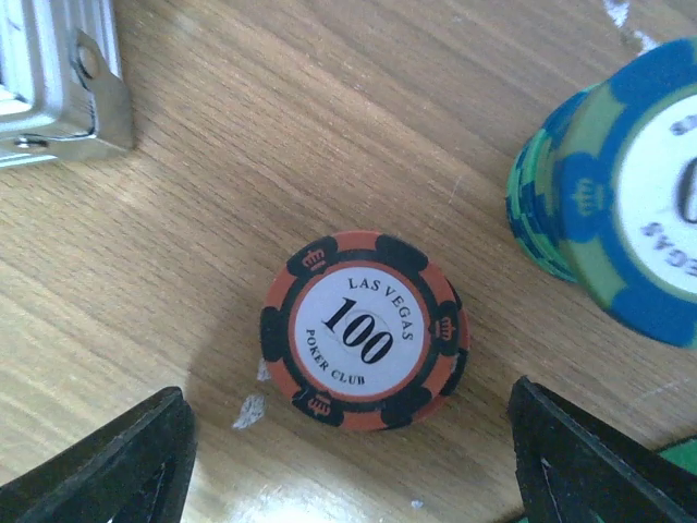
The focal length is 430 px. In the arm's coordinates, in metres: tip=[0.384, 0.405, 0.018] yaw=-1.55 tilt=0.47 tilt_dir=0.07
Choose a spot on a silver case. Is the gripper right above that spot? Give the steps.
Silver case: pixel (63, 93)
Where the gripper would land: (352, 409)
Offset right in the picture ≈ -0.049 m
Offset up in the picture ≈ 0.062 m
Picture right, in the arm's axes = (cos(yaw), sin(yaw)) = (cos(-1.55), sin(-1.55)) = (0.021, -1.000)
Picture up, in the arm's axes = (-sin(yaw), cos(yaw)) = (1.000, 0.021)
Move = offset right * picture right + offset up * picture up = -0.049 * (0.021, -1.000) + 0.062 * (1.000, 0.021) = (0.061, 0.050) m
Target = tip + move = (0.384, 0.405) + (0.061, 0.050) = (0.445, 0.455) m
Length of the move = sqrt(0.061^2 + 0.050^2) = 0.079 m
Lined up (within 0.02 m)? 0.079 >= 0.02, so no
